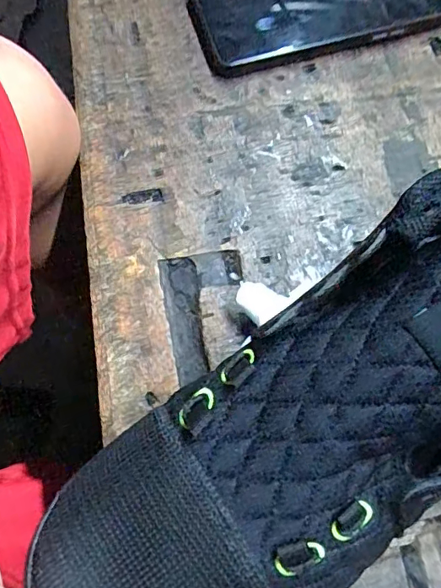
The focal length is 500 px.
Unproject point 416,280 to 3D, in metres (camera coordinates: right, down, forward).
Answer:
(0.068, -0.005, 0.174)

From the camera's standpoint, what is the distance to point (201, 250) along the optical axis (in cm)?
29.4

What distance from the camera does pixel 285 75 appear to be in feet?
1.102

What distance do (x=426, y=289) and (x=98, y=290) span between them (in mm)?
177

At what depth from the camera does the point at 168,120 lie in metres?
0.321

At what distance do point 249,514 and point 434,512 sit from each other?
121 mm

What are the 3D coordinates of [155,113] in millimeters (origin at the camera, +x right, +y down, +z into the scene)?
(-42, -117, 321)

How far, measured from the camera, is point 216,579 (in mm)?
188

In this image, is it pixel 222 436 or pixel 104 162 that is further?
pixel 104 162

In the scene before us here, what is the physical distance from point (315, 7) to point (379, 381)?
0.927ft

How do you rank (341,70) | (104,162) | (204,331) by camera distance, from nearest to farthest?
(204,331) < (104,162) < (341,70)

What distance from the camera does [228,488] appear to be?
192 millimetres

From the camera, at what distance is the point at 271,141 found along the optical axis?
322mm

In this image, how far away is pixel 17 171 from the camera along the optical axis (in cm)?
24.9

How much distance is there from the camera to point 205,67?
33.9 centimetres

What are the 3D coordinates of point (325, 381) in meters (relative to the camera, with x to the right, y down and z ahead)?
(0.038, 0.032, 0.184)

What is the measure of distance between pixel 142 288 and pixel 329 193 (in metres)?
0.129

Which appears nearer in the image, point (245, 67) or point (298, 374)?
point (298, 374)

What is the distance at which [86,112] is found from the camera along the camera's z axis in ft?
1.049

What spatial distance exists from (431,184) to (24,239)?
217 millimetres

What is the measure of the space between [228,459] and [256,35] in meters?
0.276

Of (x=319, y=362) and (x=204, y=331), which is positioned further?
(x=204, y=331)

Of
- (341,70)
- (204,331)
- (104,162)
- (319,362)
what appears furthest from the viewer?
(341,70)
